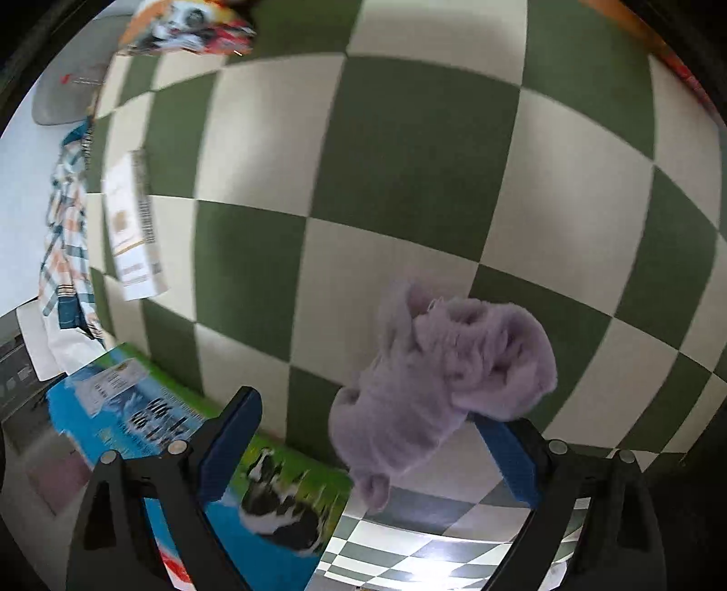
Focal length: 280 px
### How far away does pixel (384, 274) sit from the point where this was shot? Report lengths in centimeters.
Somewhere near 9.8 centimeters.

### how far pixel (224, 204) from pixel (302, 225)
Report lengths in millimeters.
My estimate is 41 millimeters.

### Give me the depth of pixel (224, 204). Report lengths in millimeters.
104 millimeters.

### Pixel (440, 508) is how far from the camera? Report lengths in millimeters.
It's about 145 millimeters away.

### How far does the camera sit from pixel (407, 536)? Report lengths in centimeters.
17.0 centimeters or so.

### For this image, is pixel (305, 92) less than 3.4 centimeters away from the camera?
nope

